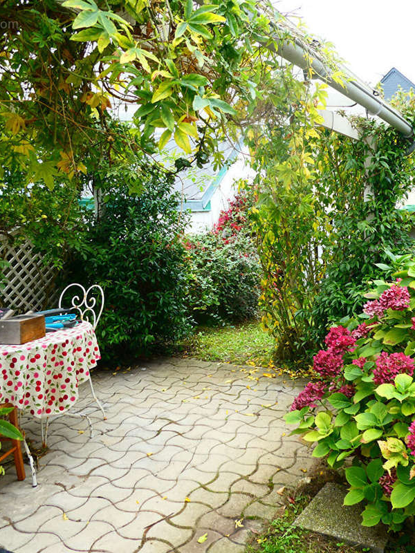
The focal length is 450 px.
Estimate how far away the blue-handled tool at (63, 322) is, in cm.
343.4
